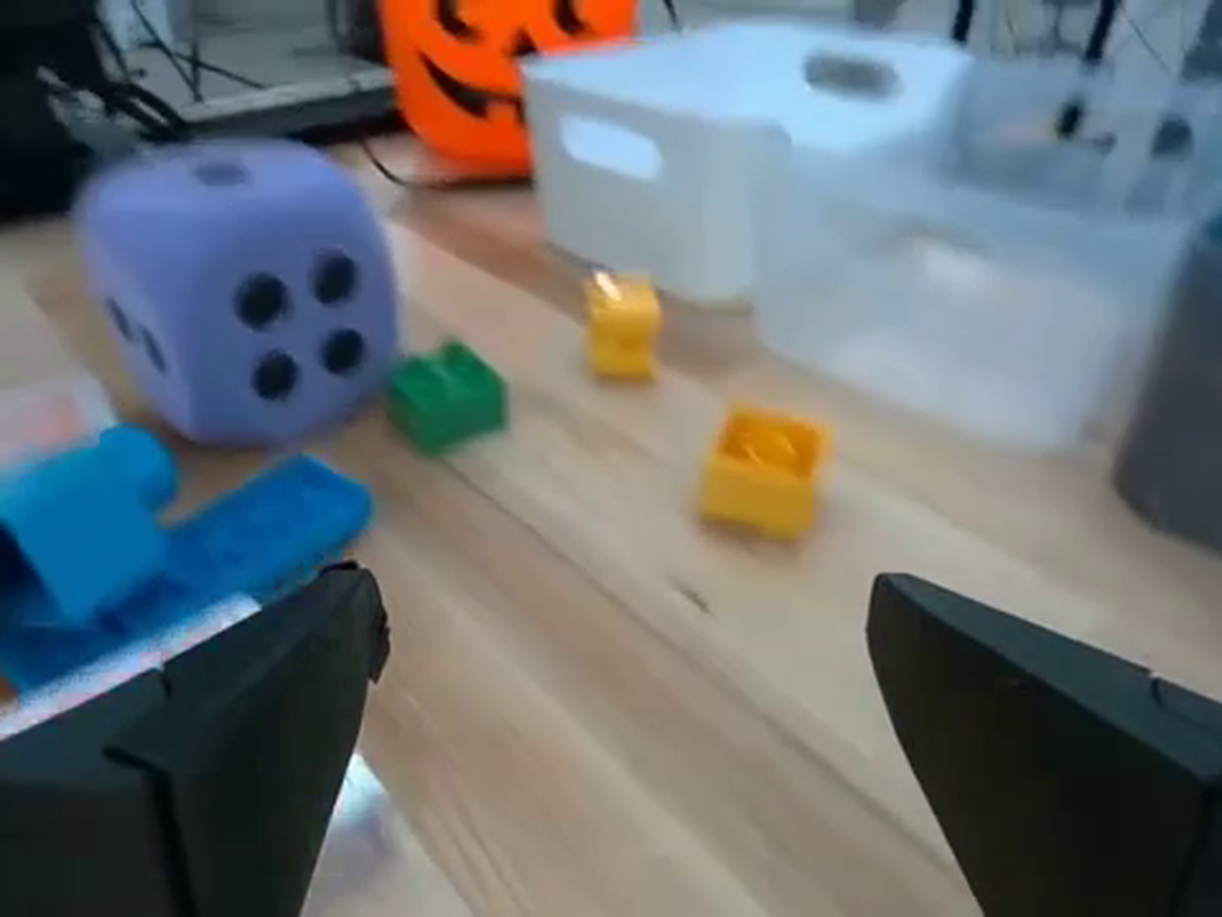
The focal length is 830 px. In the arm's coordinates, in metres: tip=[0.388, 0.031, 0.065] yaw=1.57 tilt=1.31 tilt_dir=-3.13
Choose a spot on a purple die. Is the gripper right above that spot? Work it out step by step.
Purple die: pixel (238, 289)
Where the gripper would land: (619, 914)
Offset right in the picture ≈ -0.105 m
Offset up in the picture ≈ 0.153 m
Picture right, in the arm's axes = (cos(yaw), sin(yaw)) = (cos(1.57), sin(1.57)) = (0.001, 1.000)
Picture up, in the arm's axes = (-sin(yaw), cos(yaw)) = (-1.000, 0.001)
Move = offset right × picture right + offset up × picture up = -0.105 × (0.001, 1.000) + 0.153 × (-1.000, 0.001) = (-0.153, -0.105) m
Target = tip + move = (0.388, 0.031) + (-0.153, -0.105) = (0.235, -0.074) m
Distance to move = √((-0.153)² + (-0.105)²) = 0.186 m
Lined up (within 0.02 m)? 0.186 ≥ 0.02, so no
